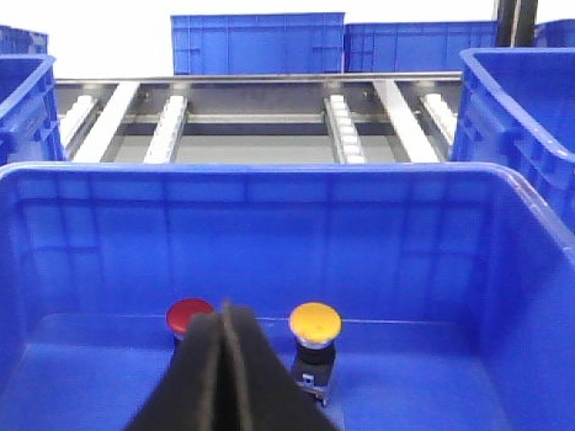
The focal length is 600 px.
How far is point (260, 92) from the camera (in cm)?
116.9
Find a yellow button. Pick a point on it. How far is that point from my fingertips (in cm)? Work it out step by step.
Where the fingertips would meet: pixel (226, 356), depth ≈ 11.7 cm
Yellow button: pixel (317, 324), depth ≈ 45.9 cm
Forward = object depth − fingertip depth = 45.9 − 11.7 = 34.2 cm
Right of the fingertips ≈ 7.8 cm
Down from the fingertips ≈ 7.0 cm
Straight-line distance = √(forward² + right² + down²) = √(34.2² + 7.8² + 7.0²) = 35.8 cm
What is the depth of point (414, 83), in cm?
114.7
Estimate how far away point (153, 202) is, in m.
0.521
